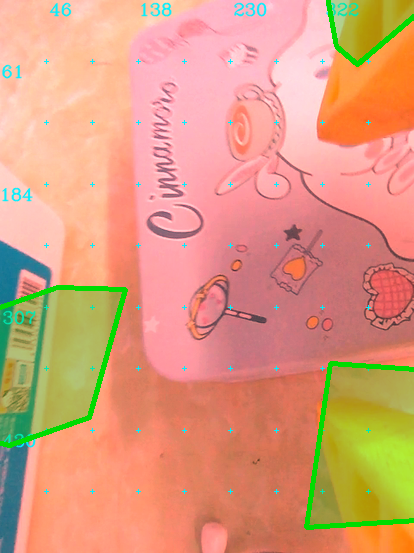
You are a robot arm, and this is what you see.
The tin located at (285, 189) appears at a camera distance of 12.0cm.
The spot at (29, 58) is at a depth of 33.0cm.
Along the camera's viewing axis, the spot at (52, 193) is 25.8cm out.
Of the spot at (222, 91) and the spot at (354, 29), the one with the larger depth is the spot at (222, 91).
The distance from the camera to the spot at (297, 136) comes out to 12.6cm.
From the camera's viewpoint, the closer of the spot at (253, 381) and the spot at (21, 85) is the spot at (253, 381).
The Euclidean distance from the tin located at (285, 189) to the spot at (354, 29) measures 5.4cm.
